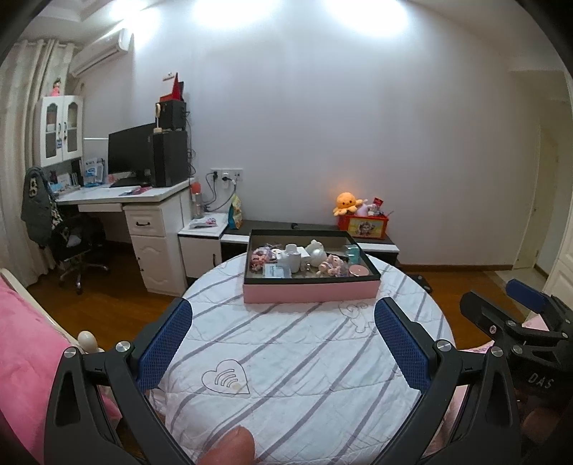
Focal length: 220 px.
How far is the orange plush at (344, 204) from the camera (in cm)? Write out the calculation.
Real size ≈ 15.0 cm
Edge pixels: (336, 200), (355, 211)
Size in the image = √((355 - 336)² + (211 - 200)²) = 22 px
Distance from the camera = focal length × real size / size in the image = 220 × 15.0 / 22 = 150.0 cm
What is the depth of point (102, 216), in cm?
170.9
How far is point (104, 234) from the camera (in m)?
1.487
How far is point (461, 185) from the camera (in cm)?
145.0
